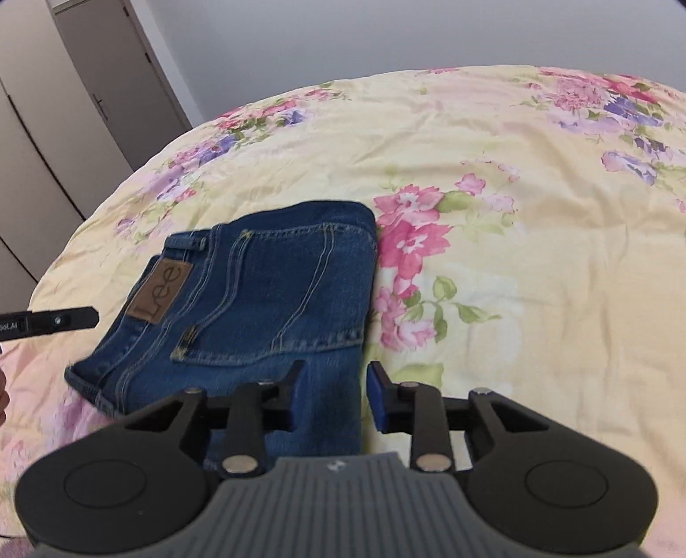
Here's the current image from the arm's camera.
Q: what is distance of the point at (179, 175) to the camera
Tell me briefly.
A: About 60.4 centimetres from the camera.
Q: Measure how far the point at (210, 270) and the point at (219, 110) are from each other. Tell me briefly.
A: My estimate is 273.5 centimetres.
Q: By what amount is the point at (219, 110) deeper than the point at (539, 297)? Tell me briefly.
A: Approximately 221.1 centimetres.
Q: The point at (210, 270) vs the point at (605, 295), which is nearer the lens? Tell me briefly.
A: The point at (605, 295) is closer to the camera.
Q: Determine whether the point at (579, 160) is located at a distance greater than 54 centimetres from the camera.
A: nope
Q: Let me know whether the point at (346, 184) is farther from the camera than 20 centimetres.
A: yep
Q: Any idea how far the point at (539, 297) is from the point at (579, 160)? Tell me briefly.
A: roughly 20.4 centimetres
